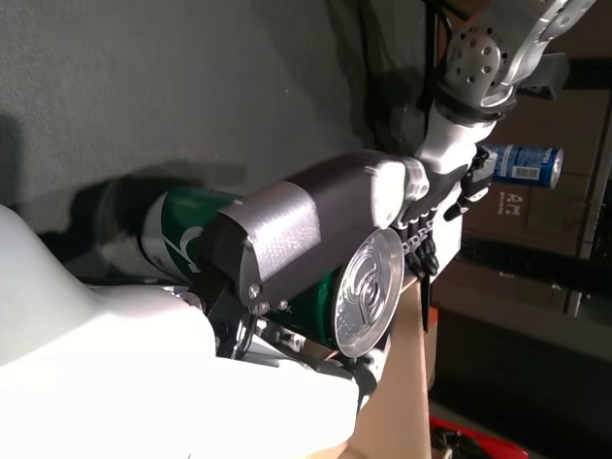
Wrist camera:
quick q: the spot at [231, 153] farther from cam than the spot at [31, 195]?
Yes.
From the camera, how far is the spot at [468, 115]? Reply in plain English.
29.1 cm from the camera.
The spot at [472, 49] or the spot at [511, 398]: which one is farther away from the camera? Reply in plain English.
The spot at [511, 398] is more distant.
